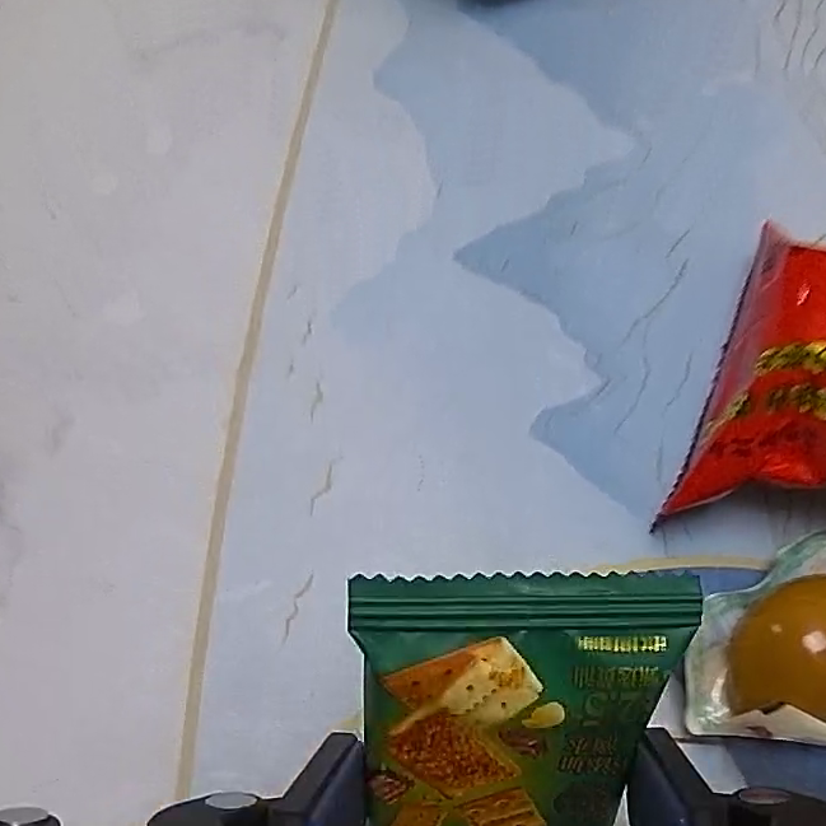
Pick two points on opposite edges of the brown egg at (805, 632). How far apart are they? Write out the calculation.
Actual size ≈ 3.5 cm
Edges: (805, 577), (805, 712)
Size in pixels = 712 - 577 = 135 px
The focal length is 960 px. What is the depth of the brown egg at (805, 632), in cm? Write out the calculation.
Distance from the camera = focal length · actual size / size in pixels = 960 · 3.5 / 135 = 24.9 cm
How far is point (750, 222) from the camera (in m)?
0.31
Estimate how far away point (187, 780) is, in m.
0.25
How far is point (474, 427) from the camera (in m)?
0.28
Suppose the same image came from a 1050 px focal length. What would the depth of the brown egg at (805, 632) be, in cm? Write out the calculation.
Distance from the camera = focal length · actual size / size in pixels = 1050 · 3.5 / 135 = 27.2 cm
